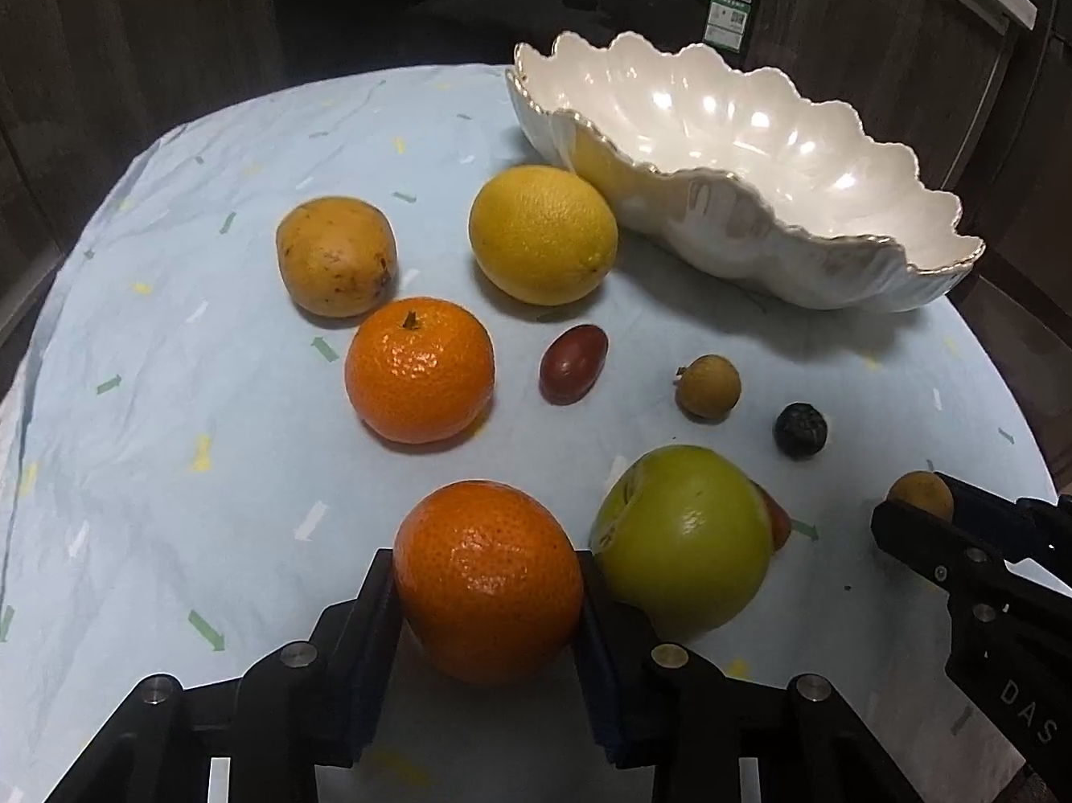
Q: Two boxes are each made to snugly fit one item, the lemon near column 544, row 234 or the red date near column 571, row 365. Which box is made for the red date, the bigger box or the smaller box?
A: The smaller box.
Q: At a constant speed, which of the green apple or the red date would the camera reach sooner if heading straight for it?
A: The green apple.
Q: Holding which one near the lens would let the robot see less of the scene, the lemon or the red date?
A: The lemon.
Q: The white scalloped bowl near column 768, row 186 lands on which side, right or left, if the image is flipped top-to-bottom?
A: Right.
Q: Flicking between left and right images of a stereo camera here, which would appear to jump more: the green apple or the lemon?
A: The green apple.
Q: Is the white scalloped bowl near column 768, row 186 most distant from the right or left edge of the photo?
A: Left.
